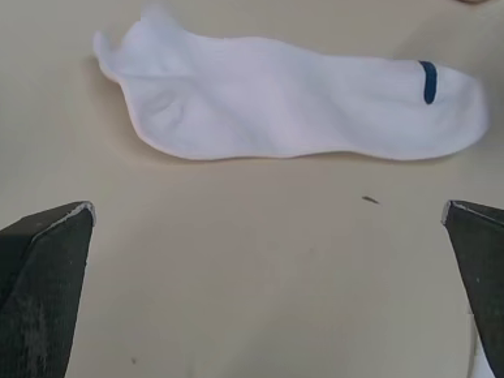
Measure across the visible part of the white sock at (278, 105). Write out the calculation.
Actual span: about 19.5 cm
Edge pixels: (102, 68), (469, 145)
Apparent span = sqrt((469 - 102)^2 + (145 - 68)^2) = 375 px
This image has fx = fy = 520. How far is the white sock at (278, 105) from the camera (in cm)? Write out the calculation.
Distance from the camera = focal length * actual span / apparent span = 520 * 19.5 / 375 = 27.0 cm
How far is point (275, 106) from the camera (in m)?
0.26
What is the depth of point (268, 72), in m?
0.28
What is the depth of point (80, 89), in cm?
22.7
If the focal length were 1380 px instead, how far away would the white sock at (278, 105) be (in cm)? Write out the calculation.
Distance from the camera = focal length * actual span / apparent span = 1380 * 19.5 / 375 = 71.8 cm
